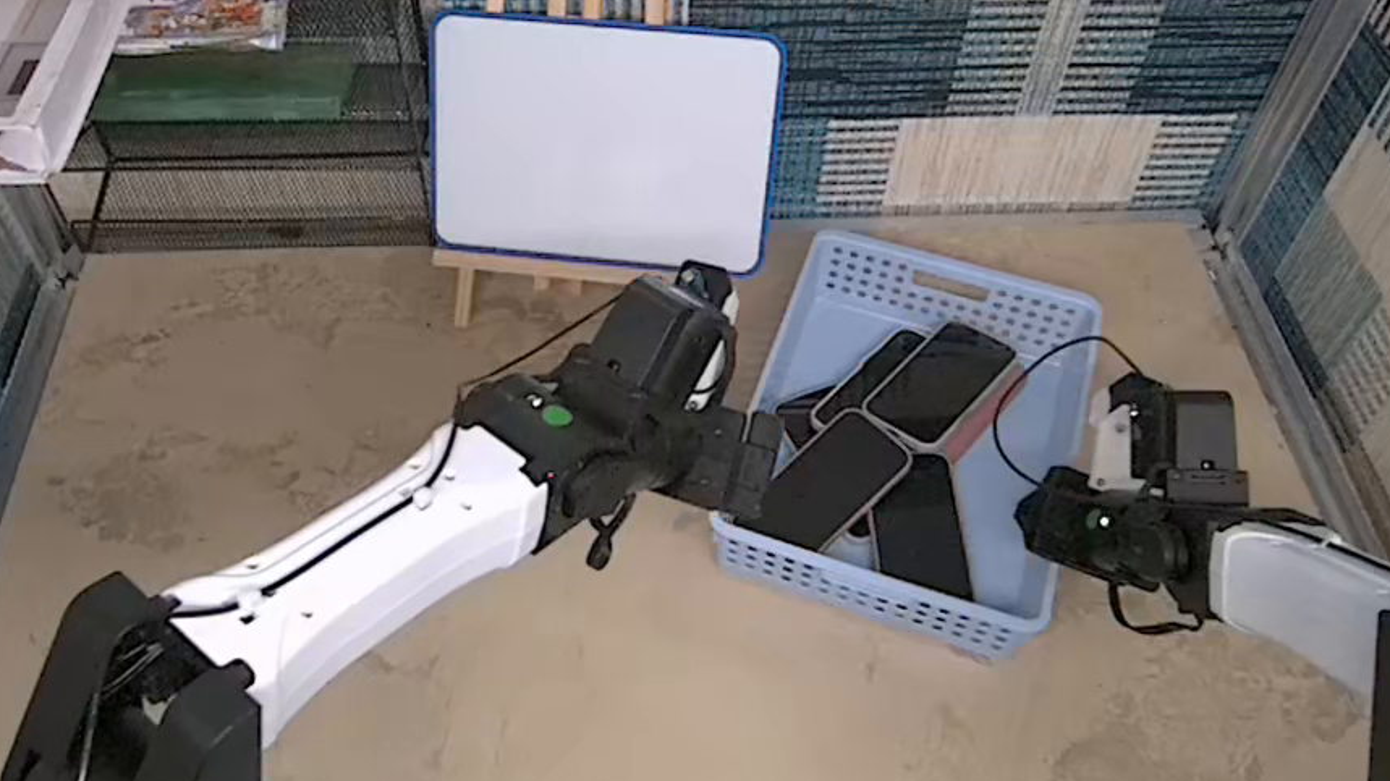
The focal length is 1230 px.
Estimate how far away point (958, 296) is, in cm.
110.6
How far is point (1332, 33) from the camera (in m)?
1.078
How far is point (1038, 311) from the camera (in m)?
1.083
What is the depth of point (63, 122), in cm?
77.3
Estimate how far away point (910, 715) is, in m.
0.904
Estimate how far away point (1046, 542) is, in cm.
87.4
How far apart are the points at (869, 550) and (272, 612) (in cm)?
60.7
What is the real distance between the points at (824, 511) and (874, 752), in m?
0.198
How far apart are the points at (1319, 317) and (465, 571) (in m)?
0.933
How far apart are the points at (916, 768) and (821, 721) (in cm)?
7.4
